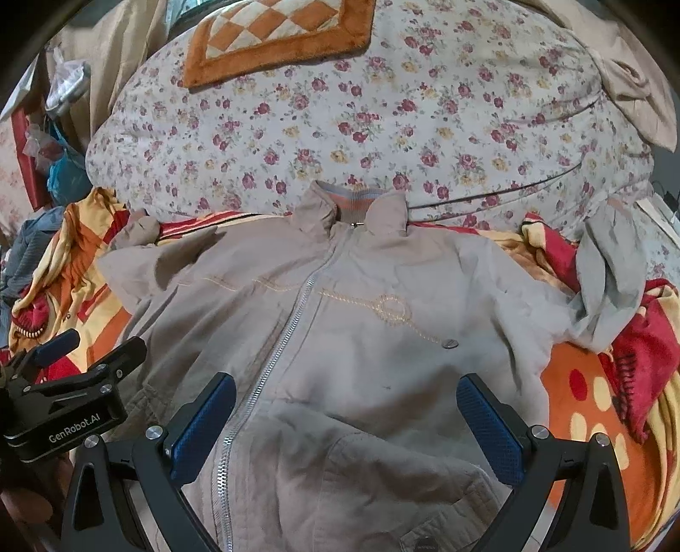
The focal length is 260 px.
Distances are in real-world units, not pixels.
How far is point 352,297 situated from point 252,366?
0.119 m

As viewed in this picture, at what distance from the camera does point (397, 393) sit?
17.3 cm

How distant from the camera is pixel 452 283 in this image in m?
0.270

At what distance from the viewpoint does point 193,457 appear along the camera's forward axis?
0.206 feet

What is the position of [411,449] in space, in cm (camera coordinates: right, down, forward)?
(4.7, 10.1, 15.3)

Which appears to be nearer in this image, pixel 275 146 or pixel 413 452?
pixel 413 452

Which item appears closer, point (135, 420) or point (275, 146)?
point (135, 420)

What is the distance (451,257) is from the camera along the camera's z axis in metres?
0.304

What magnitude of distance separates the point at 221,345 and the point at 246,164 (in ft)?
1.136

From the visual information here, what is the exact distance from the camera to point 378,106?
1.123ft

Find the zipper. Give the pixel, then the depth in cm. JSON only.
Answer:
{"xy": [272, 364], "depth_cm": 20.8}

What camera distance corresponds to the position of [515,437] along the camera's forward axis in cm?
5.9

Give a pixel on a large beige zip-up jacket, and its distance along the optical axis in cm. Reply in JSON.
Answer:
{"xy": [361, 322], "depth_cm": 24.1}

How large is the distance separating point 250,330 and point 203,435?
6.32 inches

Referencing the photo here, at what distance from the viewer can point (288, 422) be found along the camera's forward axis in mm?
159

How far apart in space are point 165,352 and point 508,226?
505 mm

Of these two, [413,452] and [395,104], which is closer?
[413,452]

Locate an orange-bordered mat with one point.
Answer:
(272,37)

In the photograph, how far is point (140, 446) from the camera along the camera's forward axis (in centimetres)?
5.2

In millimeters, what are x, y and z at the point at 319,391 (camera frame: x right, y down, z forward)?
(-17, 68, 189)
